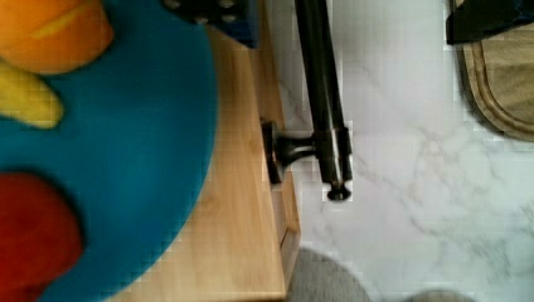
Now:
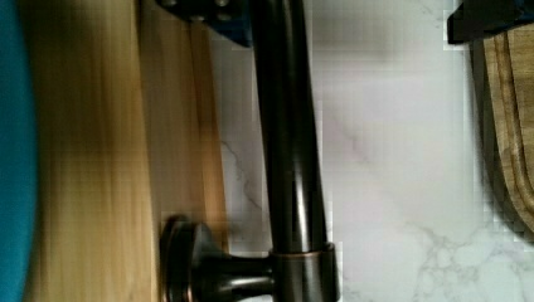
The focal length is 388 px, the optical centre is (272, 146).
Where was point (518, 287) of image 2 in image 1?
[487, 164]
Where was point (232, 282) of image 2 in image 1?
[295, 149]
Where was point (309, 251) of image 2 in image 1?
[333, 128]
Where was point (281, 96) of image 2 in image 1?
[313, 43]
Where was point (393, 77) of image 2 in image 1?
[394, 24]
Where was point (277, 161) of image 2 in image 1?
[313, 81]
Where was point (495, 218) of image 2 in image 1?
[469, 117]
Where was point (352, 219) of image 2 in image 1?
[369, 125]
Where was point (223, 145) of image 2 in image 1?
[280, 83]
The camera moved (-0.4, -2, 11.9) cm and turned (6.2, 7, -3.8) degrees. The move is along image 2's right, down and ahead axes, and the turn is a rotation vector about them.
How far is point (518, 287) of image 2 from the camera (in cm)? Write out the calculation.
Same point in image 1: (487, 164)
Lens distortion: small
Corrected for the turn = (487, 164) rotated by (-6.2, -7, 3.8) degrees = (428, 216)
Disparity in x = 428 − 518 = -90 px
Pixels from centre = 428 − 272 = 156 px
Depth = (focal length × move right − pixels from centre × move ahead) / disparity = (388 × (-0.4) − 156 × 11.9) / (-90) = (-155.2 − 1856.4) / (-90) = -2011.6 / (-90) = 22.4 cm
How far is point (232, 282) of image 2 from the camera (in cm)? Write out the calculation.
Same point in image 1: (295, 149)
Lens distortion: small
Corrected for the turn = (295, 149) rotated by (-6.2, -7, 3.8) degrees = (246, 191)
Disparity in y = 191 − 282 = -91 px
Pixels from centre = 191 − 146 = 45 px
Depth = (focal length × move down − pixels from centre × move ahead) / disparity = (388 × (-2) − 45 × 11.9) / (-91) = (-776 − 535.5) / (-91) = -1311.5 / (-91) = 14.4 cm
